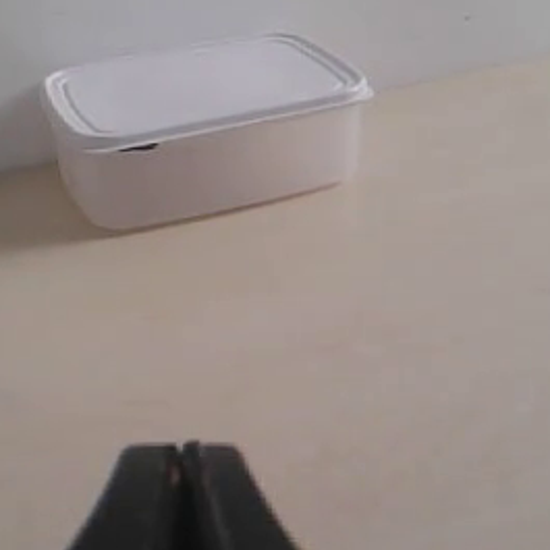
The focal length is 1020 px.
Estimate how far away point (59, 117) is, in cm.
59.1
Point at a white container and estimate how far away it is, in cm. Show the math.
Pixel: (204, 127)
Opposite edges: (56, 160), (372, 91)
Size in the image = √((372 − 56)² + (160 − 91)²) = 323 px
Real size ≈ 19.0 cm
Depth = focal length × real size ÷ size in the image = 1020 × 19.0 ÷ 323 = 60.0 cm
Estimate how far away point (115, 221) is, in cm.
59.1
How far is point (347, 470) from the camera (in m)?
0.402
